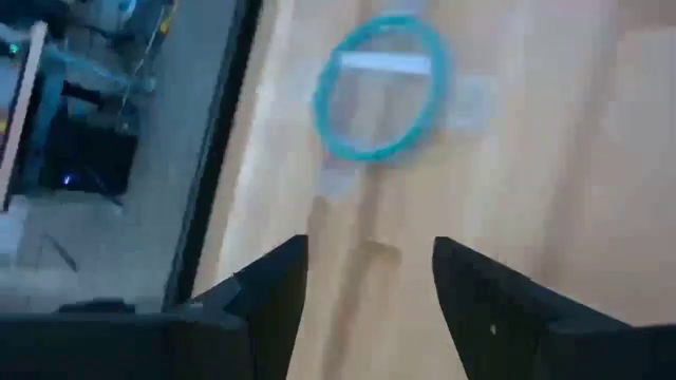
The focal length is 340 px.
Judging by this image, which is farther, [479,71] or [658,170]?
[479,71]

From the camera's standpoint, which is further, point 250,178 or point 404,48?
point 250,178

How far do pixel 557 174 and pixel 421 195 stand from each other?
72 millimetres

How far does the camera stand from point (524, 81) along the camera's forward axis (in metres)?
0.182

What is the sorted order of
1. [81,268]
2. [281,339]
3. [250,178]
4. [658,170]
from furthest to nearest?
1. [81,268]
2. [250,178]
3. [658,170]
4. [281,339]

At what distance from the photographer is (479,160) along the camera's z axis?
0.191m

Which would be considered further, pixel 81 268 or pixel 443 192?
pixel 81 268

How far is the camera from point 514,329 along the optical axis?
0.202ft

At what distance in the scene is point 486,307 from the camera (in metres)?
0.071

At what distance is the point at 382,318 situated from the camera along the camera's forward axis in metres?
0.214

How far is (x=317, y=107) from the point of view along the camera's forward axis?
276 millimetres

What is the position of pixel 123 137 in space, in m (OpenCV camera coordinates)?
(-1.382, -0.351, 2.150)

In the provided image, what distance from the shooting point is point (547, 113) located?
173 millimetres

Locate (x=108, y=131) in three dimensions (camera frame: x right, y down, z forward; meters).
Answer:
(-1.434, -0.380, 2.086)

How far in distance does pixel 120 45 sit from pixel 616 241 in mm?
2872

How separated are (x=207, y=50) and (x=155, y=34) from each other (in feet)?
2.195

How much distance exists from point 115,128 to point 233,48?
2.285m

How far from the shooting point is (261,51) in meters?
0.334

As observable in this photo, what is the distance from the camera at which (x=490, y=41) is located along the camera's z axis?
19.7cm

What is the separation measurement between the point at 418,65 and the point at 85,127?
2.384 meters

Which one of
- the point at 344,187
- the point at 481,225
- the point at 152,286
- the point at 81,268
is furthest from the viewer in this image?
the point at 81,268

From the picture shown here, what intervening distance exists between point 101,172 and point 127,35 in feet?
3.013

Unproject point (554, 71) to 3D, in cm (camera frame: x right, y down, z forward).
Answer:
(11.0, -6.3, 17.4)
